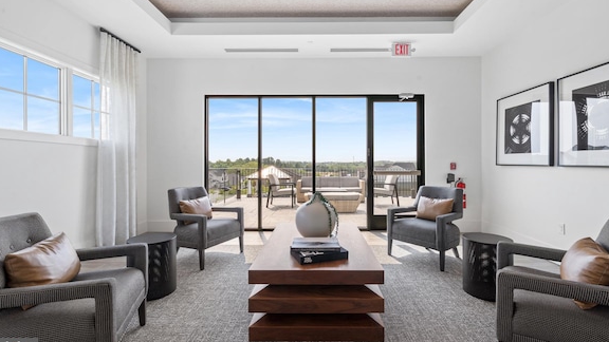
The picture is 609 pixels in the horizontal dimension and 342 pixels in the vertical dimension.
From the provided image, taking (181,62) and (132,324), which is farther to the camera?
(181,62)

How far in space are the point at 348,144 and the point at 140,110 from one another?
11.0 ft

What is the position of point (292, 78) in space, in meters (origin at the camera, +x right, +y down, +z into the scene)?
(-0.19, -1.49, 5.09)

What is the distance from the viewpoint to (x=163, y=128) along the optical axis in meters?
5.18

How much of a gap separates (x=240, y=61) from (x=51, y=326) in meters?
4.34

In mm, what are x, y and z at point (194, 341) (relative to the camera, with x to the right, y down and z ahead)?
(-708, 1098, 2081)

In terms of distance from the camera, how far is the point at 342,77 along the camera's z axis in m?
5.06

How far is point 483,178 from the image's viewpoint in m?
4.94

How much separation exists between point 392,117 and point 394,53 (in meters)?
1.15

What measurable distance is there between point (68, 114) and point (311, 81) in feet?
10.6

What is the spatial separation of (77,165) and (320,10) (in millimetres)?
3449

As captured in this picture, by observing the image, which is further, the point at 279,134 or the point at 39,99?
the point at 279,134

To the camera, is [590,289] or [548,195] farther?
[548,195]

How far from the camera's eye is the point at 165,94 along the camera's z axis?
5158mm

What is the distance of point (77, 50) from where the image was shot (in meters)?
3.79

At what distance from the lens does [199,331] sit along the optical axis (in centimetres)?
219

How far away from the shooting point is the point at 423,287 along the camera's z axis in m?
2.85

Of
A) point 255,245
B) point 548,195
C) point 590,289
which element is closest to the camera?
point 590,289

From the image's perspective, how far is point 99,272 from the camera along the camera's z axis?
207 cm

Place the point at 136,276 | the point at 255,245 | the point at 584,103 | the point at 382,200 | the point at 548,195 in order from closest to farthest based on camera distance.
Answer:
the point at 136,276, the point at 584,103, the point at 548,195, the point at 255,245, the point at 382,200

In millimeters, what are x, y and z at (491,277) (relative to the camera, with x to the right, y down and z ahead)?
(1537, 872, 2565)

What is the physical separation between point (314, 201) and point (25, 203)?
277 cm

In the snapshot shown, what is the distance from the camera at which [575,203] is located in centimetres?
317
